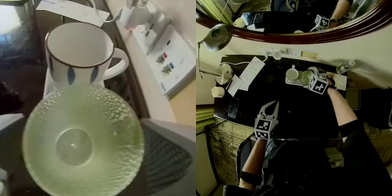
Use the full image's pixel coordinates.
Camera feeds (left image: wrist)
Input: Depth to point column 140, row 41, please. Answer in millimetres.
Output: 261 mm
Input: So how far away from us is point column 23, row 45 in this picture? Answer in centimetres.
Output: 26.0 cm
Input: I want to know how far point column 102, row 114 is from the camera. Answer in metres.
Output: 0.089 m
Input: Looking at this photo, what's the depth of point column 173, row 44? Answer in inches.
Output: 7.0 in
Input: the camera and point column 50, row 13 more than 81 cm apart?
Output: no
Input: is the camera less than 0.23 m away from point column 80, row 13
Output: no
